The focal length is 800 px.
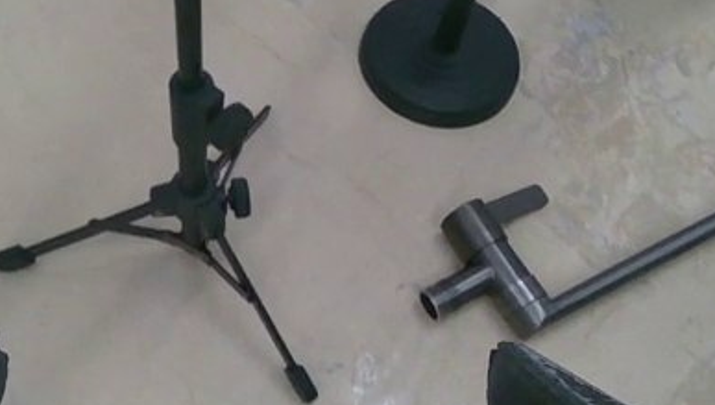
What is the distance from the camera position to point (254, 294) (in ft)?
1.380

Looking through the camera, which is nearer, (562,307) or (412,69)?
(562,307)

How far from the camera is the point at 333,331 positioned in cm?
45.2

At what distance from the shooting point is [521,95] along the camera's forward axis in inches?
22.02

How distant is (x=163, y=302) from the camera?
0.444 m

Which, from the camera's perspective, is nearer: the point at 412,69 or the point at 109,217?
the point at 109,217

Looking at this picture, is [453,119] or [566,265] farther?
[453,119]

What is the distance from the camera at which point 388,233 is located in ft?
1.605

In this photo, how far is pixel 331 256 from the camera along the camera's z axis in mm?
475

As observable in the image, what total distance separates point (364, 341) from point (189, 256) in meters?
0.114

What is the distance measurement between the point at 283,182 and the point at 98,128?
0.122m

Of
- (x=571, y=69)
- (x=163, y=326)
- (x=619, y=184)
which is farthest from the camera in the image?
(x=571, y=69)

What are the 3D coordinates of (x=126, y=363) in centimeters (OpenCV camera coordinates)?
(-12.7, 8.8, 42.3)

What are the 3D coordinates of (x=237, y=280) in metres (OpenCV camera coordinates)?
(-0.068, 0.044, 0.442)

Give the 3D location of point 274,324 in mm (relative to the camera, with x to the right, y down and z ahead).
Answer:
(-45, 65, 421)

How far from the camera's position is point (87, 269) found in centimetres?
44.7

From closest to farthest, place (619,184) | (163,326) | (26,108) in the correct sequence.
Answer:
(163,326) → (26,108) → (619,184)

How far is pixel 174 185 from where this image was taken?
397 mm

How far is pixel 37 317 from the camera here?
0.428 meters

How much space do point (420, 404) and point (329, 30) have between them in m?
0.267

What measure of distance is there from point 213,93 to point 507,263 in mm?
212

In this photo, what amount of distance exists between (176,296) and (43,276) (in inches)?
3.04

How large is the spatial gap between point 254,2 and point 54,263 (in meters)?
0.236
